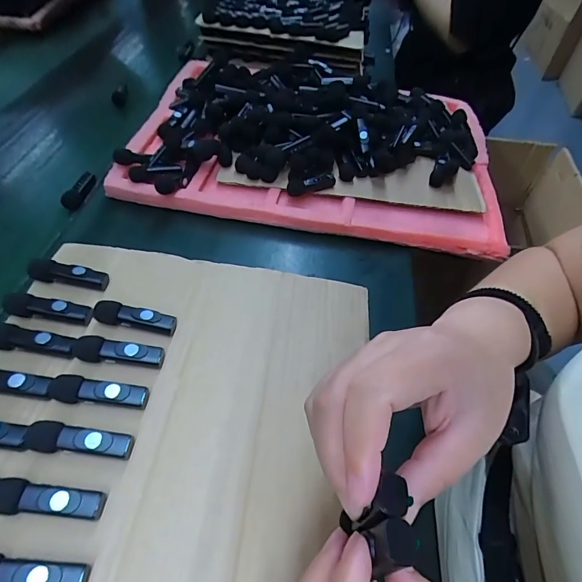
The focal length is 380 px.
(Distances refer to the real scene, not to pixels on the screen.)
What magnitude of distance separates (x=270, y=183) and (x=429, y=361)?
14.70 inches

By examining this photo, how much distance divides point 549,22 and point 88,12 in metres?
2.03

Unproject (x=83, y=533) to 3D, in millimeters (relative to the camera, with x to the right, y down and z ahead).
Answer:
(-122, 143, 223)

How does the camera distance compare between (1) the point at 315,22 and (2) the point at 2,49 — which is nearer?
(1) the point at 315,22

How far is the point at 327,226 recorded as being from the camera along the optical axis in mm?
461

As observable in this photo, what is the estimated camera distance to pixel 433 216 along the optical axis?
48.7cm

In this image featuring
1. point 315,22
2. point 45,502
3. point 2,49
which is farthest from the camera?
point 2,49

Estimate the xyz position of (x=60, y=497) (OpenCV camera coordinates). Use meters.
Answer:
(-0.135, 0.121, 0.221)

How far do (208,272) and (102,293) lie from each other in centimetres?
9.4

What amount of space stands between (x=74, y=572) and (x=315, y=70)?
2.157 feet

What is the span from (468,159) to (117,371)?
513 millimetres

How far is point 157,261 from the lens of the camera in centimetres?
36.2

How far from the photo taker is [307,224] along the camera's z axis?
0.46 metres

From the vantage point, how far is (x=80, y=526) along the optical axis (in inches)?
8.85

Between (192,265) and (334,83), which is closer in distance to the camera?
(192,265)

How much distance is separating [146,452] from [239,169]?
0.36 metres

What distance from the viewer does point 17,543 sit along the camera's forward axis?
21.7 cm

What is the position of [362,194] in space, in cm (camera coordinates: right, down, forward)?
(9.1, -12.2, 48.7)

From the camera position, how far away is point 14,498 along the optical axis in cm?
22.2

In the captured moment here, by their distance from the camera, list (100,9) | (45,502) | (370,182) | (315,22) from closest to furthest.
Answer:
(45,502), (370,182), (315,22), (100,9)

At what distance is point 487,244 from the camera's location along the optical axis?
463 mm

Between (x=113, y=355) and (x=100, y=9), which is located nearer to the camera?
(x=113, y=355)

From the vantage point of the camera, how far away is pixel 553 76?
2080 mm
